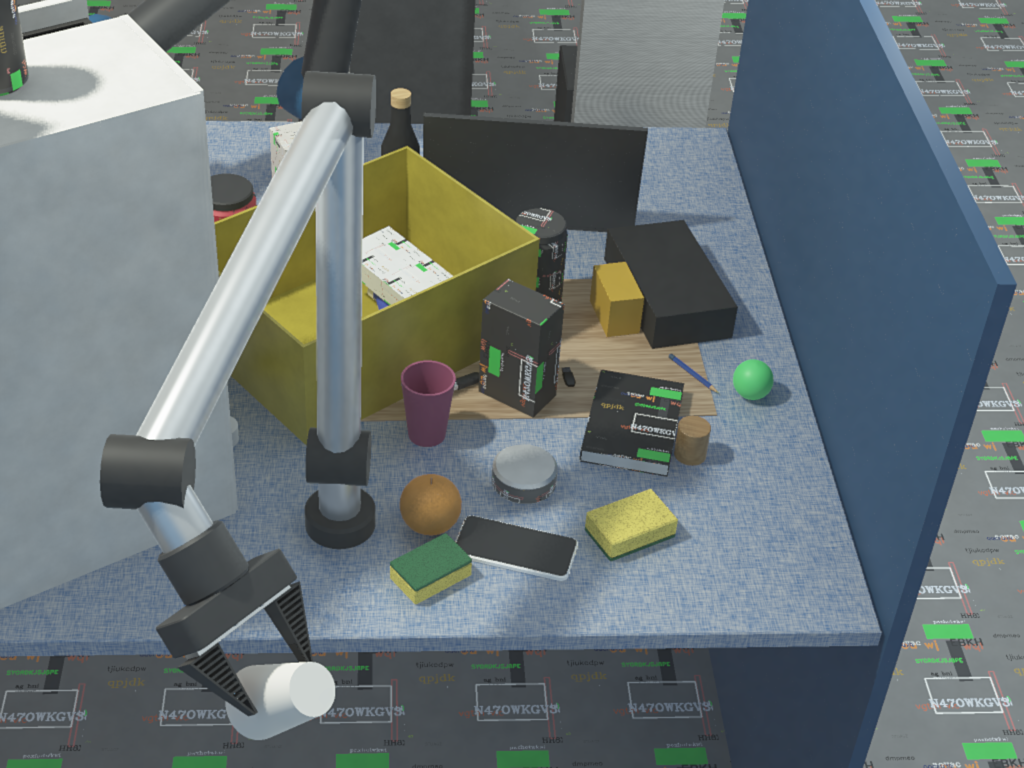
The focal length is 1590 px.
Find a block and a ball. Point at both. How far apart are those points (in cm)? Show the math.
Block: pixel (616, 299), depth ≈ 230.0 cm
Ball: pixel (753, 379), depth ≈ 221.2 cm
Gap across the image ≈ 21.8 cm
Depth gap = 230.0 − 221.2 = 8.8 cm
Total distance = √(gap across the image² + depth gap²) = √(21.8² + 8.8²) = 23.5 cm
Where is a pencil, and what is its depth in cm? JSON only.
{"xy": [692, 372], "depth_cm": 227.6}
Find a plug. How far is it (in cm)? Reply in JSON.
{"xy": [466, 380], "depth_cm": 222.6}
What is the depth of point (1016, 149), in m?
4.440
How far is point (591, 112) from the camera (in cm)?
341.7
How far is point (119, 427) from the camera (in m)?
1.832
